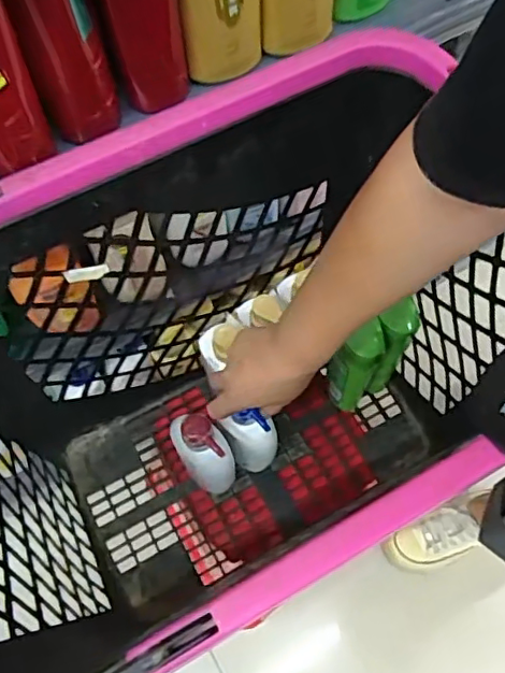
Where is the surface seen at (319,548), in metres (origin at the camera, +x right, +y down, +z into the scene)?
(0.041, 0.130, 0.375)

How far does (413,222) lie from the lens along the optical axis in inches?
15.34

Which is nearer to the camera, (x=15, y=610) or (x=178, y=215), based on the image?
(x=15, y=610)

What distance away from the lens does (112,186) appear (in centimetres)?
53.0

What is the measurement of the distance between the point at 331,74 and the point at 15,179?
0.29 m

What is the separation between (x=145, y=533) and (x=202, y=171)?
480 mm

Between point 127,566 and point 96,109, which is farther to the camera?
point 127,566

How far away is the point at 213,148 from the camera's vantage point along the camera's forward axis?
0.55 meters

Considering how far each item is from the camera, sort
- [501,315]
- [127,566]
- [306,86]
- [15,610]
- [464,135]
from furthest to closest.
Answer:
[127,566]
[501,315]
[306,86]
[15,610]
[464,135]

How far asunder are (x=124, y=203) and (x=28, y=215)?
8.5 centimetres

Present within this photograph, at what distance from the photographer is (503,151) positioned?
0.32m

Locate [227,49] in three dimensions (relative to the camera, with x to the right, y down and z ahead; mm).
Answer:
(-26, -296, 642)

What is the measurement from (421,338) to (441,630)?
672 millimetres

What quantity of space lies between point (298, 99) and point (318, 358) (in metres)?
0.23

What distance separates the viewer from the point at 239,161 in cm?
57.5

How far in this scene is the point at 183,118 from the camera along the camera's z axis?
0.51 m

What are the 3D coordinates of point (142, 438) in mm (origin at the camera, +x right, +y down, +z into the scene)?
(-155, 143, 863)

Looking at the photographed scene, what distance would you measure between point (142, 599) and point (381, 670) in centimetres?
59.1

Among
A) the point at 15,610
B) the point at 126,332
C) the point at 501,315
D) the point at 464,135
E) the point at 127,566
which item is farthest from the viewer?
the point at 127,566

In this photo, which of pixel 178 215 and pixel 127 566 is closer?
pixel 178 215

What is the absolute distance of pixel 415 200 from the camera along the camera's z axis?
1.246 feet

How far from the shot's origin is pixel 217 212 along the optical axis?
0.62 metres

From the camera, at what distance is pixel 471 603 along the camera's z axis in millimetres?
1139
